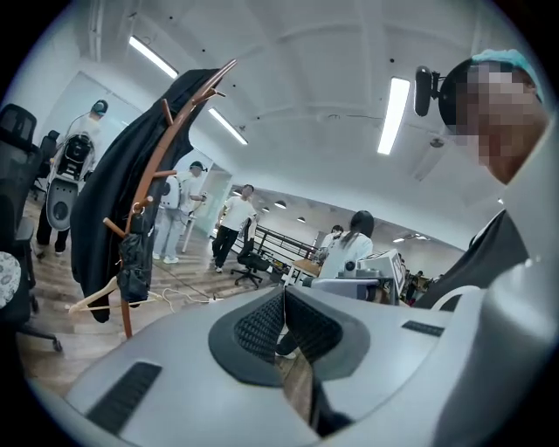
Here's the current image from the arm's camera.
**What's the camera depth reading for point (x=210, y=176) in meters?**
4.36 metres

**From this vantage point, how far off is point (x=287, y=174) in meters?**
3.79 metres

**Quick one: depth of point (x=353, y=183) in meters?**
3.02 metres

